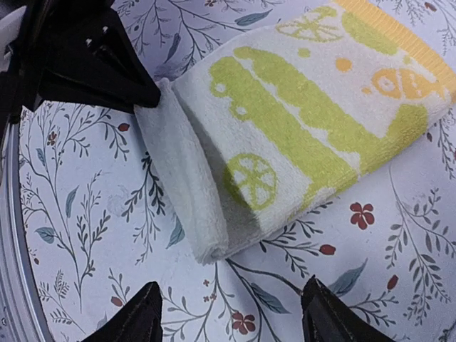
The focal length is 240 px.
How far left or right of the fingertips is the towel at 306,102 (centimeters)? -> Right: 4.6 cm
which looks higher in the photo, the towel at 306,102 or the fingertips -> The towel at 306,102
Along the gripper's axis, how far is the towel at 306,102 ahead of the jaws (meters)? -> 0.080 m
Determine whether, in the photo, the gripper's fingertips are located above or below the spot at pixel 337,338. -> Above
